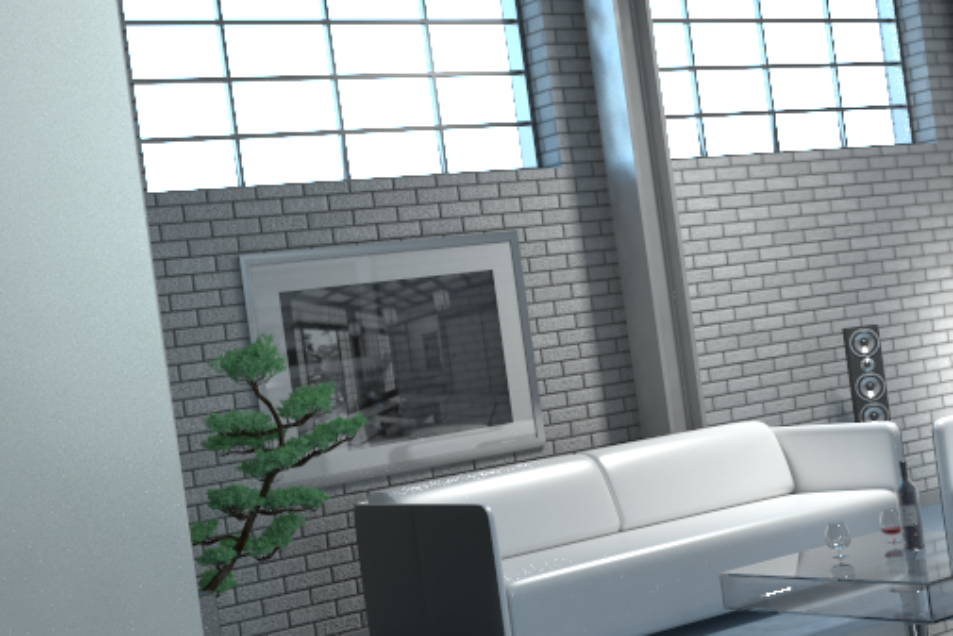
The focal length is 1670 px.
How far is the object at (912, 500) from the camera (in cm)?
589.2
